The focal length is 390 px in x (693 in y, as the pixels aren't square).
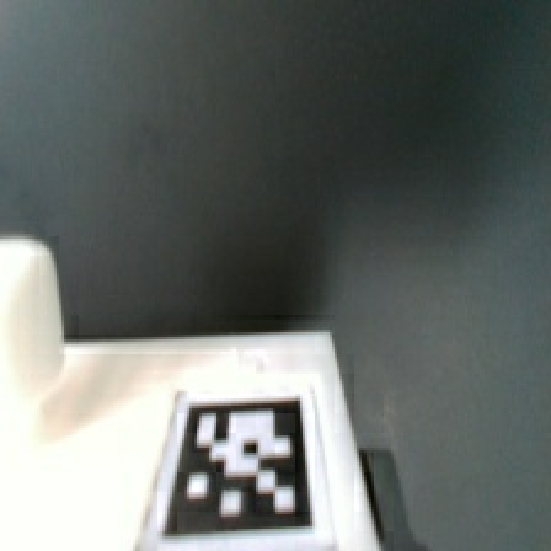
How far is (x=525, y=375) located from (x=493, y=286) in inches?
0.77

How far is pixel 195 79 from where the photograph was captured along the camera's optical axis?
94 mm

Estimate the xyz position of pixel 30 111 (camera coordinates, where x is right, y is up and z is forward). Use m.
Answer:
(-0.060, 0.022, 0.094)

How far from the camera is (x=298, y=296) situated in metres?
0.10

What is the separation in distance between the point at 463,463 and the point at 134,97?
10.9 centimetres

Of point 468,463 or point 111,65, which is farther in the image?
point 468,463

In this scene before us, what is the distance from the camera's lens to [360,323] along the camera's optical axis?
0.352ft

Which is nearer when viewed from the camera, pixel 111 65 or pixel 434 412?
pixel 111 65

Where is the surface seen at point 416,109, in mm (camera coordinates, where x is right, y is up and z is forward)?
(35, 23, 98)

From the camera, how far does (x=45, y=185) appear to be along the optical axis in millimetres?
97

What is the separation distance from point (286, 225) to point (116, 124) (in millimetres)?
44

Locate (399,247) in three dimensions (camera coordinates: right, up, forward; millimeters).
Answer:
(32, 4, 104)

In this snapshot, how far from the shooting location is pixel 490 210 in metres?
0.10

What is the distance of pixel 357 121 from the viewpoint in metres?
0.10

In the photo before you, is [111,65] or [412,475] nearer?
[111,65]

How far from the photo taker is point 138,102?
0.10 m

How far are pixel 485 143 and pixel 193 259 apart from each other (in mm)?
78

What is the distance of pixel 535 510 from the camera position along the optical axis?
12.1cm

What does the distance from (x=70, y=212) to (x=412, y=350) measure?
9.3 centimetres

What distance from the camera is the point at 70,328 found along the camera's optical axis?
4.09 inches
